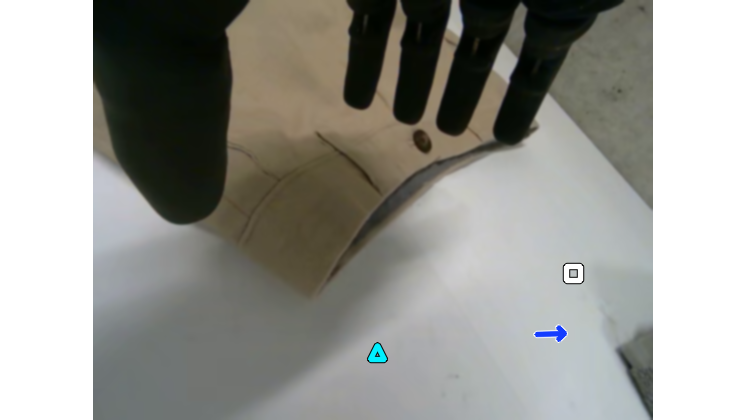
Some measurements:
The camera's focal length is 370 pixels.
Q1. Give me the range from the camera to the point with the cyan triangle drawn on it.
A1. about 179 millimetres

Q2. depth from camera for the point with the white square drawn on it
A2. about 322 millimetres

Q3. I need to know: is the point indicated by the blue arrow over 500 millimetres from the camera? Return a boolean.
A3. false

